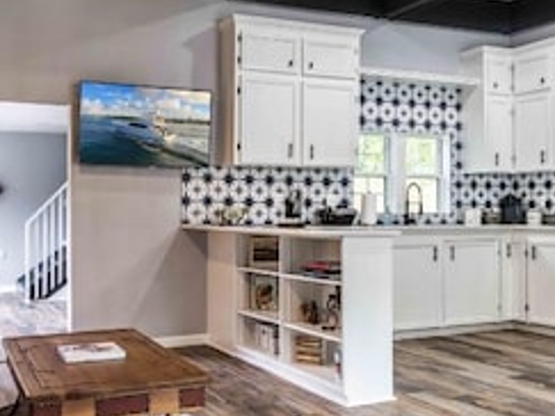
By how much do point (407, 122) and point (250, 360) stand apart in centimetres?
315

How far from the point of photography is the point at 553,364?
5120mm

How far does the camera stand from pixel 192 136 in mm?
5412

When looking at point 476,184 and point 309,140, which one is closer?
point 309,140

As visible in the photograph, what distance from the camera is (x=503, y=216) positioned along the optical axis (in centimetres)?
707

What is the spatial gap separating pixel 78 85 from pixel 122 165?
716 mm

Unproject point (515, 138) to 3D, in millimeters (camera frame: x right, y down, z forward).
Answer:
(2305, -689, 6851)

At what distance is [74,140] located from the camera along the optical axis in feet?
16.5

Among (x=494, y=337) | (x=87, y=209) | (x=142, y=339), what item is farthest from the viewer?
(x=494, y=337)

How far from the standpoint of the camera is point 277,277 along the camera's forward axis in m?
4.76

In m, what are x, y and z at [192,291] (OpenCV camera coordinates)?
(-0.74, 0.71, 5.55)

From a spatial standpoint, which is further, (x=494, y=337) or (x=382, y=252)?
(x=494, y=337)

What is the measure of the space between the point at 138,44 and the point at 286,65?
1.27 metres

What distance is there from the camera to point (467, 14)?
6.80 metres

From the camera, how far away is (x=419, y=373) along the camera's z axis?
4.79m

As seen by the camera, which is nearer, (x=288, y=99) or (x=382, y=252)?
(x=382, y=252)

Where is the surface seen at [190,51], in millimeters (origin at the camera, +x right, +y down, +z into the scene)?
(-759, -1326, 5530)

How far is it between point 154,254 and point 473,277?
296 cm

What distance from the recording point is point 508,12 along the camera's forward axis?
7.02 meters

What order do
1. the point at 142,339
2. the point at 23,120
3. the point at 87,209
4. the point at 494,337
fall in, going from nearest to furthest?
the point at 142,339 → the point at 87,209 → the point at 494,337 → the point at 23,120

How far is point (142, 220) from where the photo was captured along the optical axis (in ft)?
17.5

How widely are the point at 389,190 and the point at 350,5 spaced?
1.85m

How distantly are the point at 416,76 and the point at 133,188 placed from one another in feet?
9.93
